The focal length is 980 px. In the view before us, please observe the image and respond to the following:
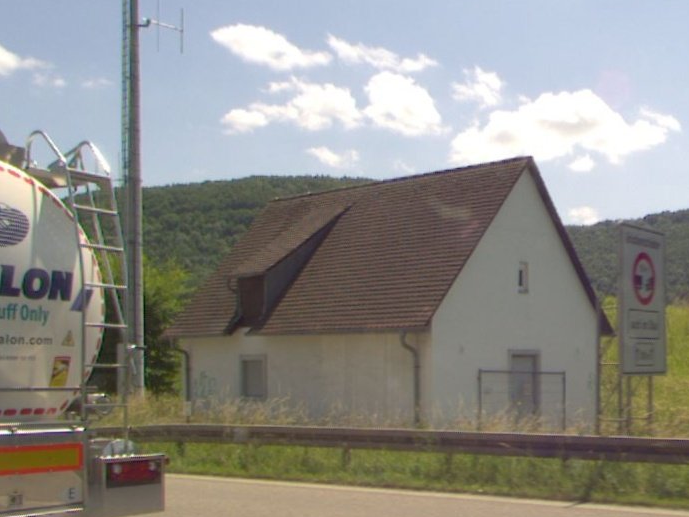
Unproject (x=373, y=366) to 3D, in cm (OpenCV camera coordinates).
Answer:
(71, 250, 2387)

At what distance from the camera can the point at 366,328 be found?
2336cm

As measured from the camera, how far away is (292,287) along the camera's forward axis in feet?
89.6

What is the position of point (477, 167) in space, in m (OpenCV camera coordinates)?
(3.54, -2.33, 26.16)

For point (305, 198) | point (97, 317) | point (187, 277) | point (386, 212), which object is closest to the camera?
point (97, 317)

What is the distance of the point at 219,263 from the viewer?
31275 mm

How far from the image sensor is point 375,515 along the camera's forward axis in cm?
1098

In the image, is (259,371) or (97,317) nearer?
(97,317)

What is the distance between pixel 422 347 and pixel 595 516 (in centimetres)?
1221

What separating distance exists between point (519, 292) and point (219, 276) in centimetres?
1009

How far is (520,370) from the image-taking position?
24.5 meters

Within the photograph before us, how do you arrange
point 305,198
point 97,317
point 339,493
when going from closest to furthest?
point 97,317
point 339,493
point 305,198

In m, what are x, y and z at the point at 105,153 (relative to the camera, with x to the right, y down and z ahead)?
(-1.92, -0.81, 8.87)

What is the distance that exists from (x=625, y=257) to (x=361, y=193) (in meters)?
16.7

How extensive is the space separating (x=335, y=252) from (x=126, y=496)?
19.7 meters

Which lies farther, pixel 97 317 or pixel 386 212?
pixel 386 212

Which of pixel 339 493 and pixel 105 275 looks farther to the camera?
pixel 339 493

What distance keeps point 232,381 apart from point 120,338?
20.1 metres

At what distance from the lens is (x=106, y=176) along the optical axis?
850 cm

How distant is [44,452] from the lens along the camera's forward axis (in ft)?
24.2

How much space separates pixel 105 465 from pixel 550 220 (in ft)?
63.8

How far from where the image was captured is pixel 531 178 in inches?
990

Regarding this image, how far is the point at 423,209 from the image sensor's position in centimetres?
2619
